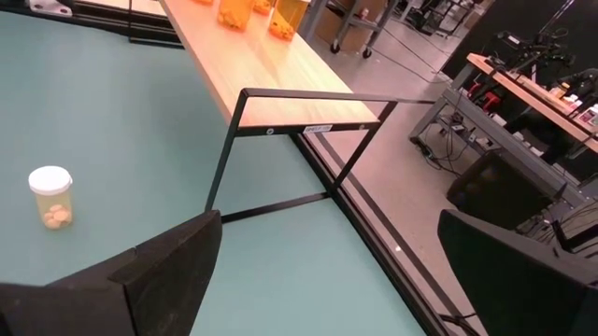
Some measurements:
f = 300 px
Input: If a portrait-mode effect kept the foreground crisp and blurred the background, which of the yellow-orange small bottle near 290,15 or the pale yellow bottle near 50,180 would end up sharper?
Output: The pale yellow bottle.
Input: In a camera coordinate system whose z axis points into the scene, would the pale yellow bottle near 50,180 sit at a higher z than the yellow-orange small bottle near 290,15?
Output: No.
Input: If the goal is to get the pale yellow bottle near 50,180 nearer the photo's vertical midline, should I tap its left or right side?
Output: Left.
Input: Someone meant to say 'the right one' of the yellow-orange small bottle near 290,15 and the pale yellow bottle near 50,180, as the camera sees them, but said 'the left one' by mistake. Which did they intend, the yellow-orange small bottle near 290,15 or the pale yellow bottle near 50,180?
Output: The yellow-orange small bottle.
